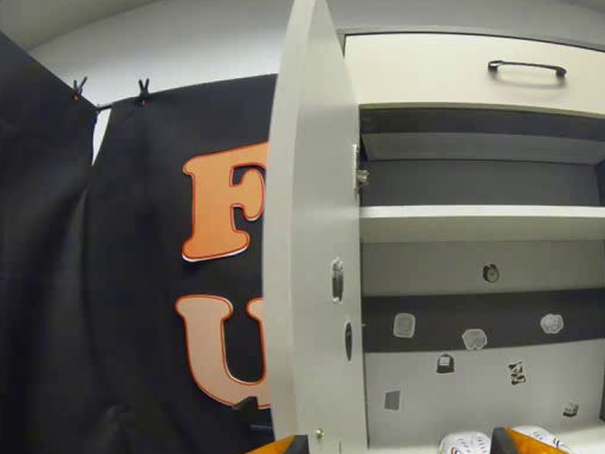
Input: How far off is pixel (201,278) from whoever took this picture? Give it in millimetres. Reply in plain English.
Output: 902 millimeters.
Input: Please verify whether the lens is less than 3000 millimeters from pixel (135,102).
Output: yes
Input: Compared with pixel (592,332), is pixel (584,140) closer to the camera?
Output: yes
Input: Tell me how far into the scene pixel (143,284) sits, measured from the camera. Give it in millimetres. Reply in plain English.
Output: 952 millimeters from the camera.
